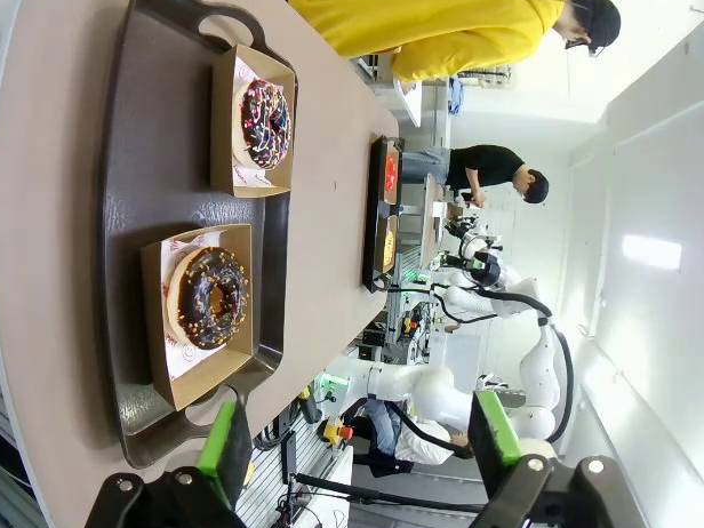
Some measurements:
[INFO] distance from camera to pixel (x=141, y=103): 278 mm
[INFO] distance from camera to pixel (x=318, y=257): 693 mm
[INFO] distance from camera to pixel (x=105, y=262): 257 mm
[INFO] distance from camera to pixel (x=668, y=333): 2314 mm
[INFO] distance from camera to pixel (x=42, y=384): 215 mm
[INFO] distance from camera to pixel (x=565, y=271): 4419 mm
